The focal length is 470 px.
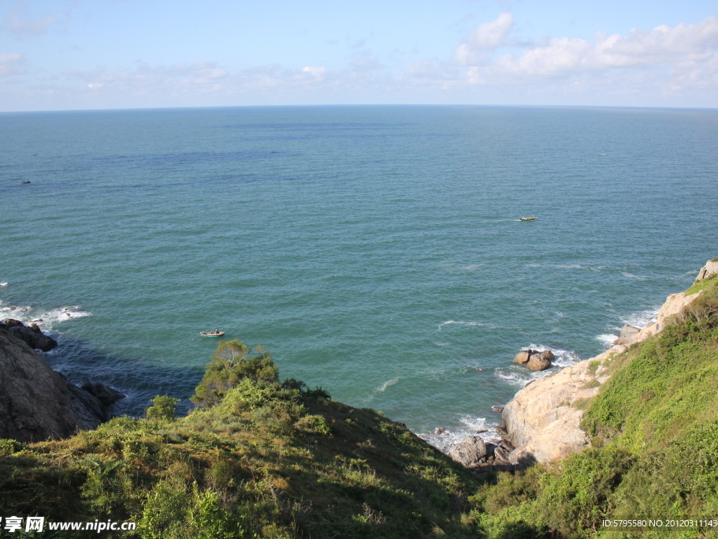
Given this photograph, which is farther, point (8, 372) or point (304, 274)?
point (304, 274)

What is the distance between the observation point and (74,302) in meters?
67.0

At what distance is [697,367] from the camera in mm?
29997

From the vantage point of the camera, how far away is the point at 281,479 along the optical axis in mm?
21028

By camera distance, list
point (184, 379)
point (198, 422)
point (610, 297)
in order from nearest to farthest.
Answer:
1. point (198, 422)
2. point (184, 379)
3. point (610, 297)

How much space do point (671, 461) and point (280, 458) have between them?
731 inches

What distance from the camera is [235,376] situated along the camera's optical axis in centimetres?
3859

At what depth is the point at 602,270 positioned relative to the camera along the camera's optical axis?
74252 mm

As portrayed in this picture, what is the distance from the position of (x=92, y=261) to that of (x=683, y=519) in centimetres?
8258

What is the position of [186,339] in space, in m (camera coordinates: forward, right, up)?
(58.65, -21.22, -8.66)

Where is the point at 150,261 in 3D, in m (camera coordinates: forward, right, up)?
(77.86, -34.02, 1.25)

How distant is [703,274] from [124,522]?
55.5 metres

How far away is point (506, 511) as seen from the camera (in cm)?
2445

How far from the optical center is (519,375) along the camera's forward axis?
5270cm

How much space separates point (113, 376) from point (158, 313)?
39.6 ft

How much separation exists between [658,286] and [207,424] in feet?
221

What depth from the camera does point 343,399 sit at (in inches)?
1954

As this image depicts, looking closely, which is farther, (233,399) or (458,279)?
(458,279)

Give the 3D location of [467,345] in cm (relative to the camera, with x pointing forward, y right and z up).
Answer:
(5781, 1345, -937)

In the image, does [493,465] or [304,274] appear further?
[304,274]

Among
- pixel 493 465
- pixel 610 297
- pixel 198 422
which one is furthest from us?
pixel 610 297

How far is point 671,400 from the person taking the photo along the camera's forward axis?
27687 mm

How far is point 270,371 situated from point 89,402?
21467mm
